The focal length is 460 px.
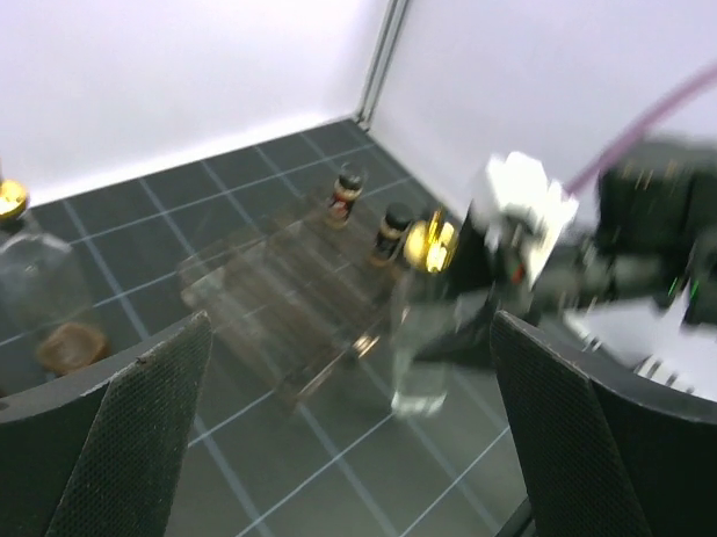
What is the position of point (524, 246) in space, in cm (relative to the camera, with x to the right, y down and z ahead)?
(10.7, -1.4, 29.2)

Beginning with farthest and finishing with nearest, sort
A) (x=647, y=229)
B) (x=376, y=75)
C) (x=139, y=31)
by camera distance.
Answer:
1. (x=376, y=75)
2. (x=139, y=31)
3. (x=647, y=229)

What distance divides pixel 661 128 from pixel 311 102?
582mm

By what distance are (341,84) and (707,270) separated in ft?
2.459

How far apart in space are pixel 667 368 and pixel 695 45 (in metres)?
0.488

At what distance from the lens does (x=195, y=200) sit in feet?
2.332

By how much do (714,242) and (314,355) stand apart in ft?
1.450

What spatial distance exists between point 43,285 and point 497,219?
1.193 feet

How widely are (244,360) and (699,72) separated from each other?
2.219ft

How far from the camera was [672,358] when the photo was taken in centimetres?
73.3

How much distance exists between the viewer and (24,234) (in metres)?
0.349

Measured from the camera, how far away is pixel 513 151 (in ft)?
2.589

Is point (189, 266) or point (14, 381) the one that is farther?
point (189, 266)

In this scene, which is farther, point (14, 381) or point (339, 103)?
point (339, 103)

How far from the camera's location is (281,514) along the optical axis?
0.479m

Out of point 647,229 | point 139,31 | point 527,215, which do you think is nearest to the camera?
point 527,215

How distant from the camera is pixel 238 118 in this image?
0.781 metres

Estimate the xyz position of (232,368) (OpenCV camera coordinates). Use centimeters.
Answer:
(-15.6, 12.3, 56.3)

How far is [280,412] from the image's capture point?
0.545 m

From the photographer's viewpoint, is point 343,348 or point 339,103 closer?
point 343,348

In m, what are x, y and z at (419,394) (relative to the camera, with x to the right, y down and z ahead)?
(0.063, 0.130, 0.469)

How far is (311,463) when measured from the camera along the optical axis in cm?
51.8

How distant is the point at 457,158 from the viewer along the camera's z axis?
2.882ft
